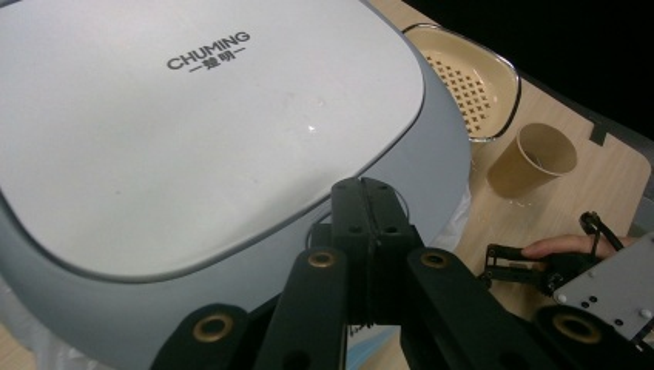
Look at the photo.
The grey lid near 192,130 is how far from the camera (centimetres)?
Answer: Its depth is about 11.3 cm.
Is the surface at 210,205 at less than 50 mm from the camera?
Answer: no
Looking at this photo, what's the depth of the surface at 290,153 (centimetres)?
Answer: Roughly 12.8 cm.
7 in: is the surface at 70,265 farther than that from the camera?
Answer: no
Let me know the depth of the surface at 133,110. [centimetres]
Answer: Roughly 11.1 cm from the viewpoint.
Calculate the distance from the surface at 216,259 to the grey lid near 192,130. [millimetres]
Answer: I get 44 mm.
